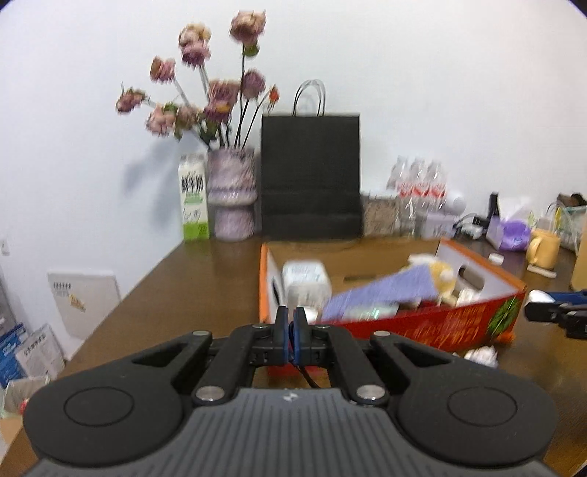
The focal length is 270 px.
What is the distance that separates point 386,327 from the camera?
0.231 m

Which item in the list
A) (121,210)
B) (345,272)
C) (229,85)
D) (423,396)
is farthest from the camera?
(121,210)

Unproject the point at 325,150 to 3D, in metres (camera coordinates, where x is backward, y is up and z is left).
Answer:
(-0.653, 0.238, -0.082)

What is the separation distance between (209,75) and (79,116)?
20.57 inches

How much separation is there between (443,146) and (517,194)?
420 mm

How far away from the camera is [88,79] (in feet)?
2.089

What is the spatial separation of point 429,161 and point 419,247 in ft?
1.515

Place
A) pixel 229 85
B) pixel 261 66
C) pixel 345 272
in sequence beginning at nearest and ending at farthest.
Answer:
pixel 345 272 < pixel 229 85 < pixel 261 66

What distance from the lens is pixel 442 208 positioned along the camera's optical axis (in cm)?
75.6

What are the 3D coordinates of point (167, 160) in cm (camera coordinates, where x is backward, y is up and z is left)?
(-75.1, 26.2, 38.4)

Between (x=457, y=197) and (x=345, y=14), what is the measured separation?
68.6 cm

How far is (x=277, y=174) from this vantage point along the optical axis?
0.670 m

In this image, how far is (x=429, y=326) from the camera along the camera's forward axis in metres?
0.238

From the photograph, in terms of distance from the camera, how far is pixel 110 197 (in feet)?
2.542

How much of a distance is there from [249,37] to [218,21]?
0.383m

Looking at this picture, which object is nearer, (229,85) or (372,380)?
(372,380)

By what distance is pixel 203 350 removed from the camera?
0.280 ft

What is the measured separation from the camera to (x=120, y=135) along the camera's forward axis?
0.716m

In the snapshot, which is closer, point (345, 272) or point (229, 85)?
point (345, 272)

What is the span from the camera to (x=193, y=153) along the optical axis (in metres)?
0.748

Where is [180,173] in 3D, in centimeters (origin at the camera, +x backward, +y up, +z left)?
(-66.3, 19.0, 29.5)

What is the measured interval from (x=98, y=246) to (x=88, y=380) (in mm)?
1013

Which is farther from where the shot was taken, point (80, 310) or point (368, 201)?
point (80, 310)
